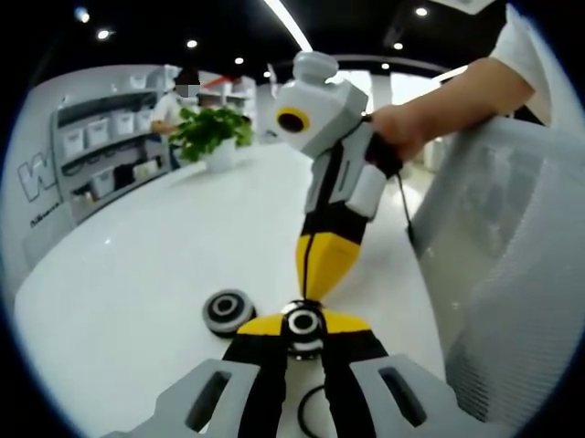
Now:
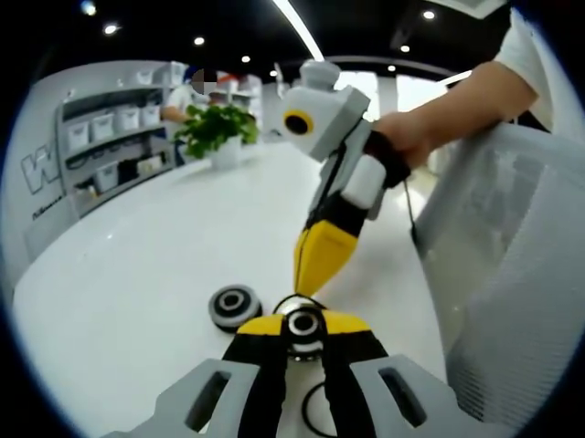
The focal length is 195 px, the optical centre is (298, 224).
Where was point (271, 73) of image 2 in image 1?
[264, 74]
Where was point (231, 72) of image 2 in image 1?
[225, 74]
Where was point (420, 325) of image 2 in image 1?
[418, 326]
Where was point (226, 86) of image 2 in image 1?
[219, 88]
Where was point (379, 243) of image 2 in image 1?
[376, 242]
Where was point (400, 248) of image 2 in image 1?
[397, 247]
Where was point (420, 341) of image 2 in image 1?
[417, 343]
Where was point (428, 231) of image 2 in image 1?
[425, 229]
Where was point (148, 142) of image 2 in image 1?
[143, 147]
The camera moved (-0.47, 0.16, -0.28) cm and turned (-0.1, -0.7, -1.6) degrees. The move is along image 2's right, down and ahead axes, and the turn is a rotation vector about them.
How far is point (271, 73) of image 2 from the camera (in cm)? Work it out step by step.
Match in image 1: (264, 74)
Lens distortion: too large to triangulate
Depth ~ 396.0 cm
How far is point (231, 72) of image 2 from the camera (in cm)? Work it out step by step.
Match in image 1: (225, 74)
Lens distortion: too large to triangulate
Depth ~ 310.0 cm
